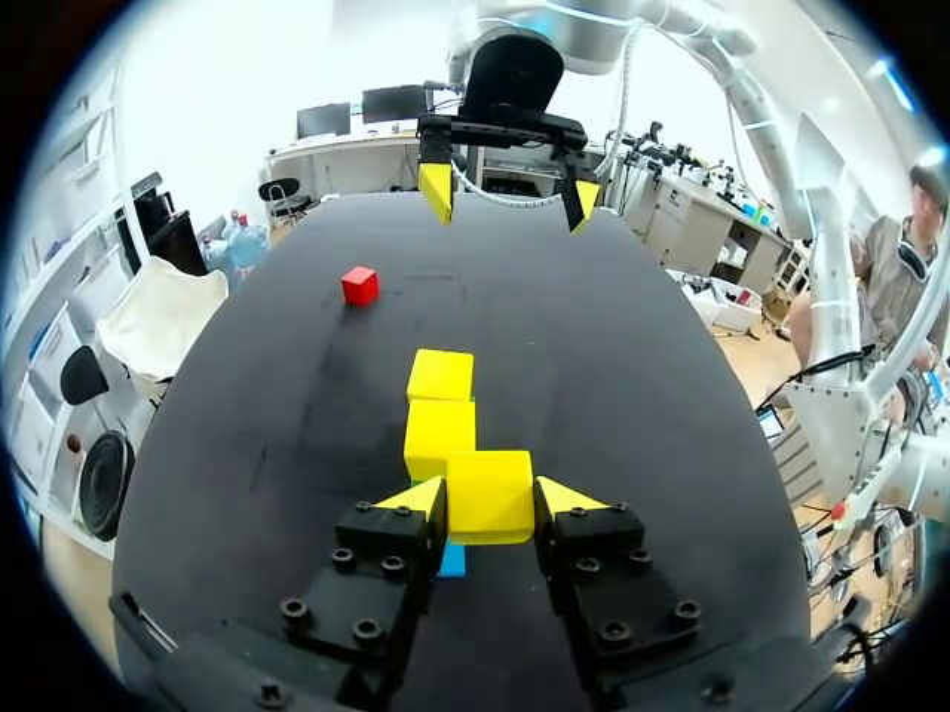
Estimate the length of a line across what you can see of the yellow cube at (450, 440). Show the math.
Physical size ≈ 3.0 cm
Edges: (405, 440), (475, 440)
Size in pixels = 475 − 405 = 70 px
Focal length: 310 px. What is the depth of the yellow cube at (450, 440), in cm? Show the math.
Depth = focal length × physical size / size in pixels = 310 × 3.0 / 70 = 13.3 cm
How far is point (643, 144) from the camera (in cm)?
148.7
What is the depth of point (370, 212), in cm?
52.3
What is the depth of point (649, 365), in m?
0.30
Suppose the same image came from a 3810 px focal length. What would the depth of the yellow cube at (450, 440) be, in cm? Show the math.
Depth = focal length × physical size / size in pixels = 3810 × 3.0 / 70 = 163.3 cm
